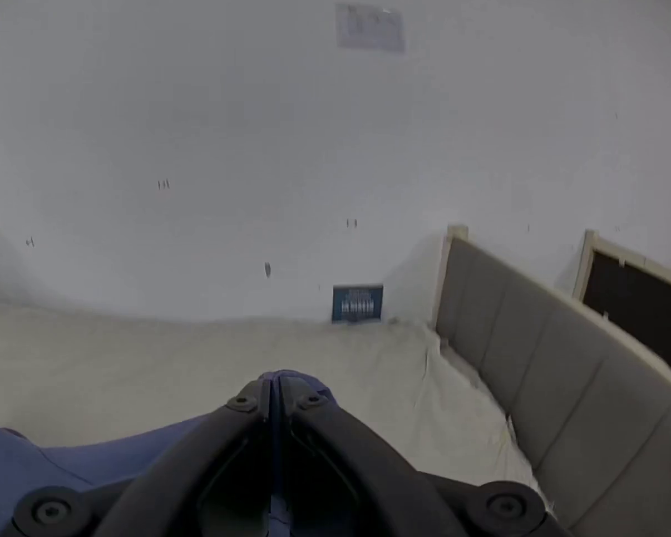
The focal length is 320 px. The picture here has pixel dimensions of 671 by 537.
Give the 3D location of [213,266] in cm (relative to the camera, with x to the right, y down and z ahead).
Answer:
(-40.1, -0.2, 99.2)

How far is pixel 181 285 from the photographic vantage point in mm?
994

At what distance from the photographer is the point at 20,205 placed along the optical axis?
0.78m

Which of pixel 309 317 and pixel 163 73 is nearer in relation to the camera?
pixel 163 73

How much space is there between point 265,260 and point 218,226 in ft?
0.62

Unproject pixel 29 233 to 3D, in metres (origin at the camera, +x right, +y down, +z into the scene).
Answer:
(-1.188, -0.113, 0.828)

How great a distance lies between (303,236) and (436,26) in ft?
2.83

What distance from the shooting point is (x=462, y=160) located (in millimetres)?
1003

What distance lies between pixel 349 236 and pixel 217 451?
3.217 ft

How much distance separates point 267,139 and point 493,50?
0.89m

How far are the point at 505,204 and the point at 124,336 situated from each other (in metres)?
1.41

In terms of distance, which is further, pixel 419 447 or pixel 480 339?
pixel 480 339

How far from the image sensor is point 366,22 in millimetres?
804

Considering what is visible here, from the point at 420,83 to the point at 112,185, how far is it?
1082 millimetres

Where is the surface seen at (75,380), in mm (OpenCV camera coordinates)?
(-649, 312, 593)

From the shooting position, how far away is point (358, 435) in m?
0.07

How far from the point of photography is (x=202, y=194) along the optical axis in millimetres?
910

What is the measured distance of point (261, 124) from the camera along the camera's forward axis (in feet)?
2.85

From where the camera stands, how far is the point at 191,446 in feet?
0.21

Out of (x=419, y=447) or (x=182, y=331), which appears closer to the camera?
(x=419, y=447)

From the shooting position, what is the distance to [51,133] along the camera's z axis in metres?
0.73
